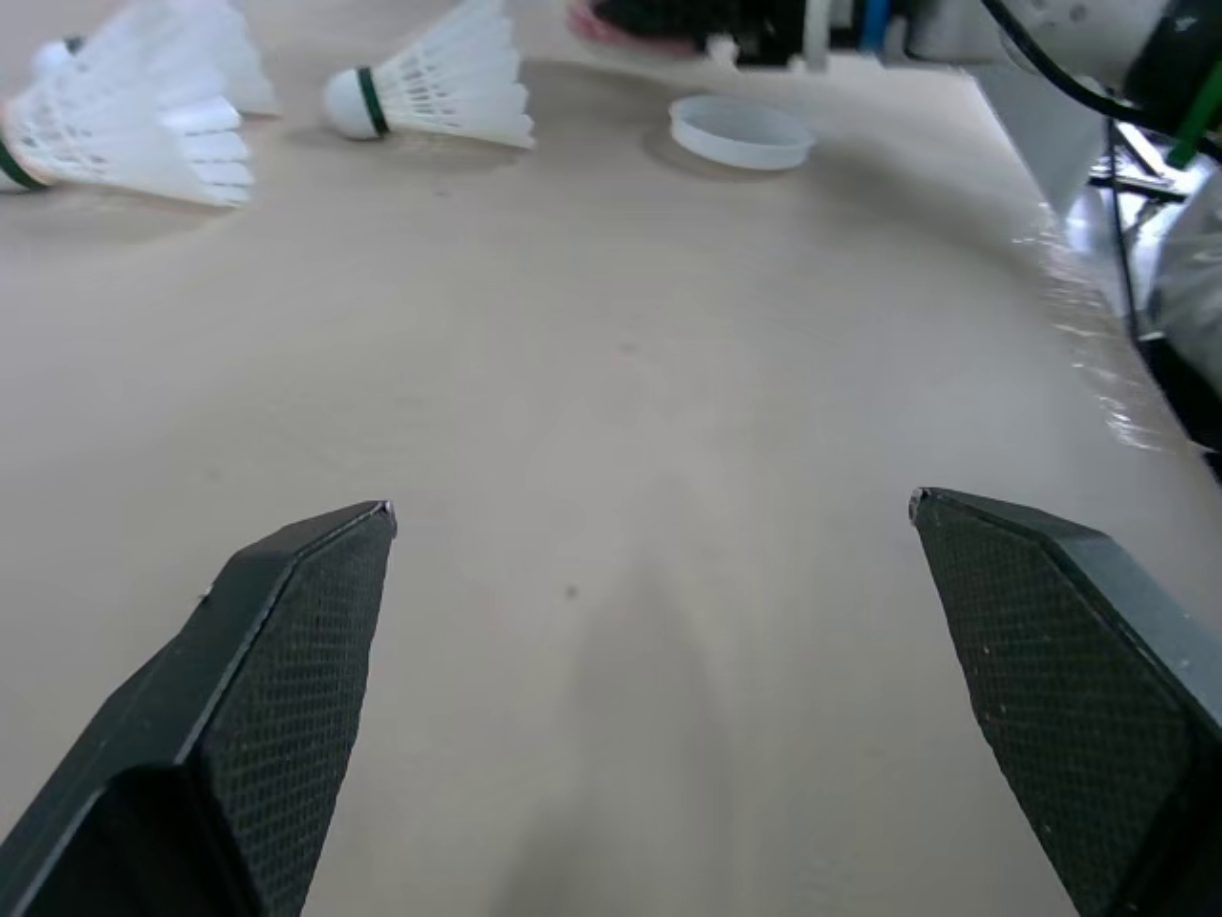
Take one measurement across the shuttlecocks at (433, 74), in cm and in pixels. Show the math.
Real span ~ 7.1 cm
Opposite edges: (337, 74), (520, 74)
Span in the image = 520 - 337 = 183 px
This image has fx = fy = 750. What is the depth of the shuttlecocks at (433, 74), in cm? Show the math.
Depth = focal length * real span / span in the image = 750 * 7.1 / 183 = 29.1 cm
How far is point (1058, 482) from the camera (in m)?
0.192
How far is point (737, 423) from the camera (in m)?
0.194
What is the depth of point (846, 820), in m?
0.118
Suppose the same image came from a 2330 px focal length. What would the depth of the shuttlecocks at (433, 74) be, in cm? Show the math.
Depth = focal length * real span / span in the image = 2330 * 7.1 / 183 = 90.4 cm
